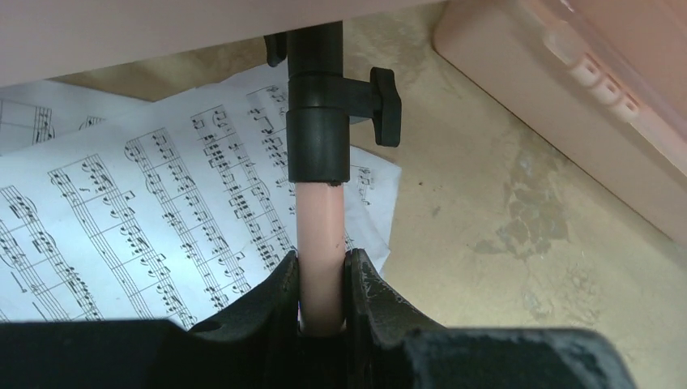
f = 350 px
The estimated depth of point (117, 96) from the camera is 22.0 cm.
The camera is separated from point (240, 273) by 24.7 cm.
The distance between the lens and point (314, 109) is 12.4 cm.
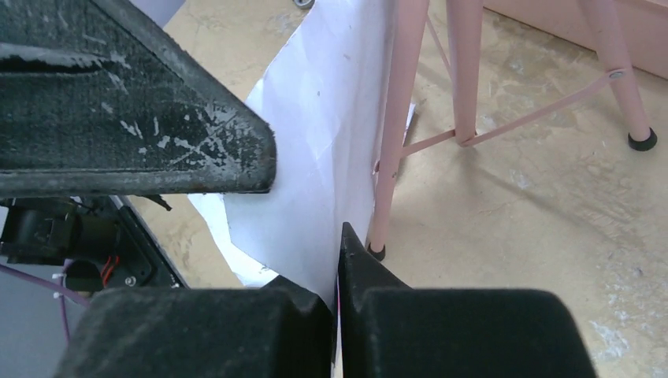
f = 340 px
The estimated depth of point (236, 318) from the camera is 3.3 cm.
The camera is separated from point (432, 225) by 36.5 cm.
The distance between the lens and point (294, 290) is 7.7 cm.
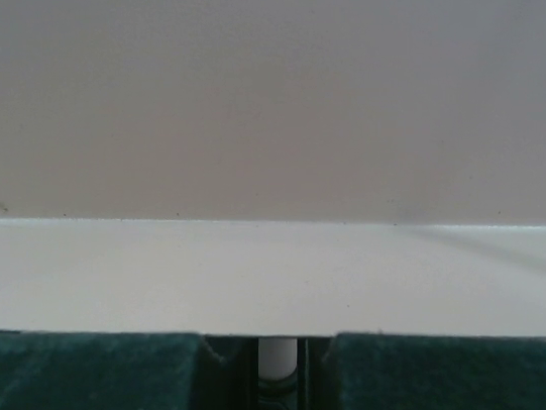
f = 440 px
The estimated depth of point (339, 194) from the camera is 8.7 cm.
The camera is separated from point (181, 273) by 7.8 cm.
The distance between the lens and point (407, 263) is 8.0 cm.
